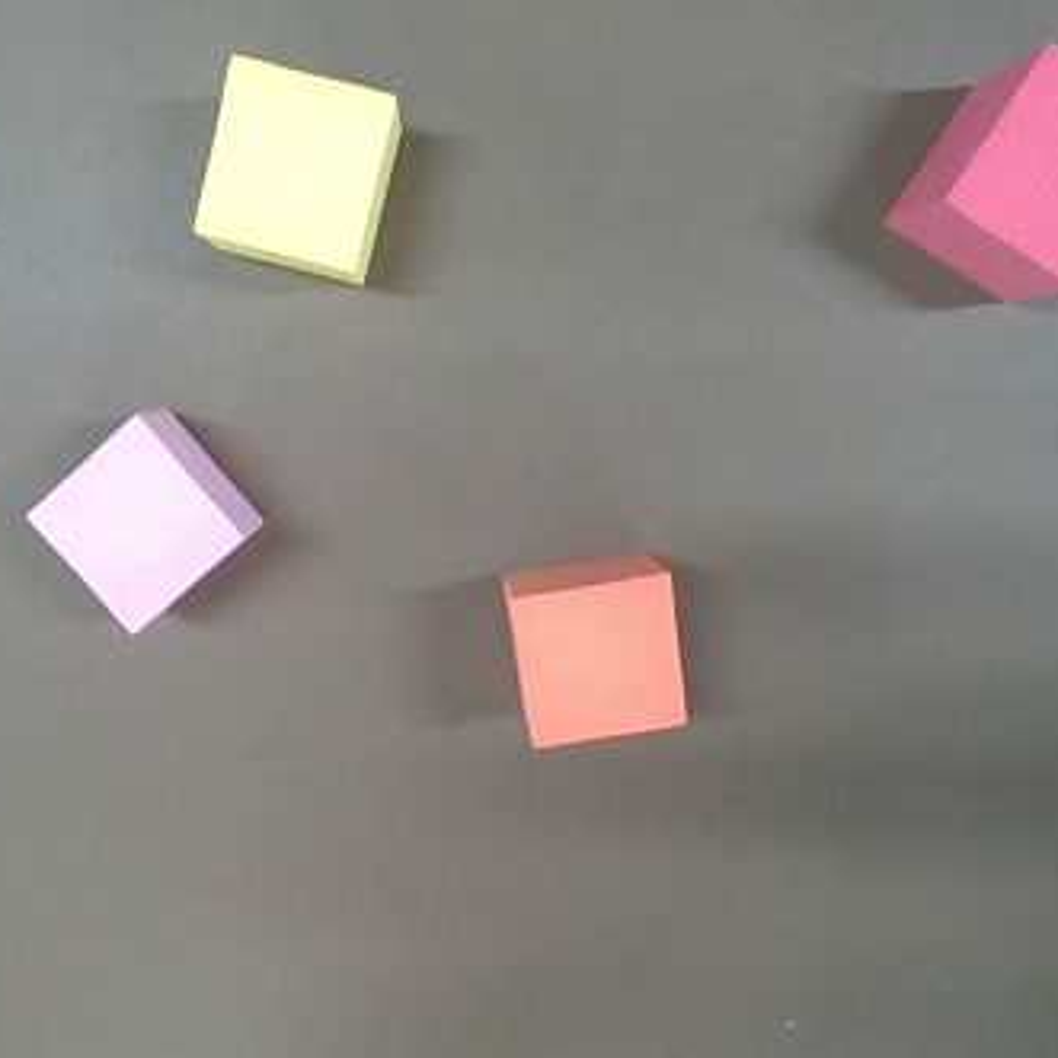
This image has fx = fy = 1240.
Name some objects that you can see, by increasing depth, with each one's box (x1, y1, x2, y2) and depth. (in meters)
yellow cube: [195, 54, 403, 284], 0.438 m
orange cube: [502, 553, 687, 748], 0.470 m
light purple cube: [29, 409, 262, 633], 0.472 m

